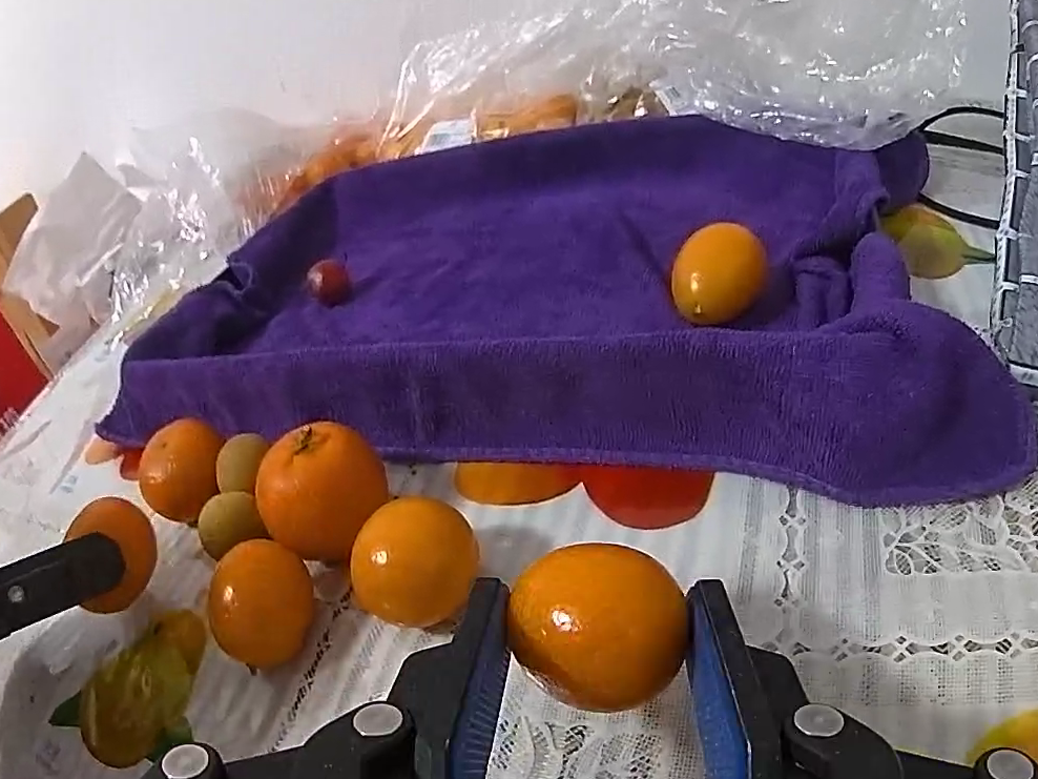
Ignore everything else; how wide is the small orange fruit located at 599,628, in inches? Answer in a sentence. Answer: The small orange fruit located at 599,628 is approximately 1.3 inches in width.
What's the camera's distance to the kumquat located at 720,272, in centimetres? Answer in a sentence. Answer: Seen from the camera, the kumquat located at 720,272 lies at a depth of 21.0 centimetres.
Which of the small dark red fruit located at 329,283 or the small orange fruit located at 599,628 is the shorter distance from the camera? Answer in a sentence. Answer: Between the small dark red fruit located at 329,283 and the small orange fruit located at 599,628, the one more in the foreground is the small orange fruit.
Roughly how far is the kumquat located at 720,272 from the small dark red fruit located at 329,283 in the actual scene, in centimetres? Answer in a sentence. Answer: The distance of the kumquat located at 720,272 from the small dark red fruit located at 329,283 is about 20.0 centimetres.
